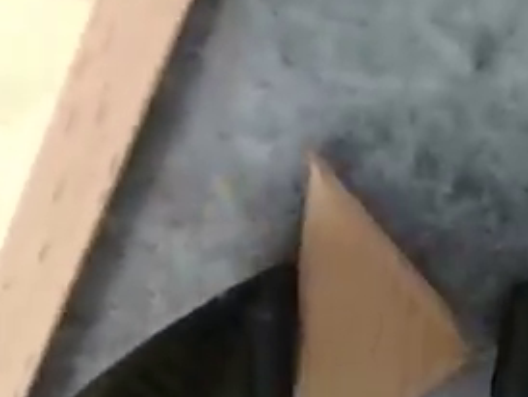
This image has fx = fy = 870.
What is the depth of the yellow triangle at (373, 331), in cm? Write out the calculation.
Real size ~ 2.1 cm
Endpoints: (301, 325), (460, 340)
Size in pixels = sqrt((460 - 301)**2 + (340 - 325)**2) = 160 px
Depth = focal length * real size / size in pixels = 870 * 2.1 / 160 = 11.4 cm
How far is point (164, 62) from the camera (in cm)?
10.1
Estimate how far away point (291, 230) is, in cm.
11.5
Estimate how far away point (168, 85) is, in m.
0.11
